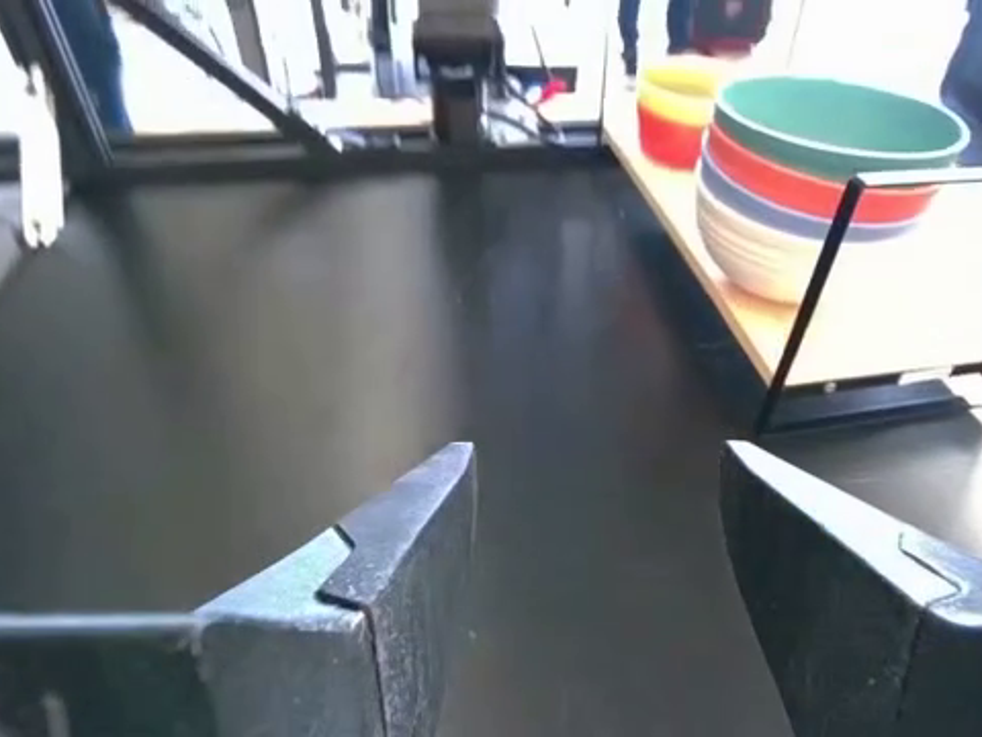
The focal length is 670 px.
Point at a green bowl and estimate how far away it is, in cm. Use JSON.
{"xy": [837, 129], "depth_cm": 47.0}
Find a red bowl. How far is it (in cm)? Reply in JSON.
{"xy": [670, 140], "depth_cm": 60.7}
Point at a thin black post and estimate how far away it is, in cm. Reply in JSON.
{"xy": [852, 195], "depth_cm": 32.4}
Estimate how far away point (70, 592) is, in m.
0.336
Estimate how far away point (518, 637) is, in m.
0.329
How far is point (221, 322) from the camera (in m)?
0.503
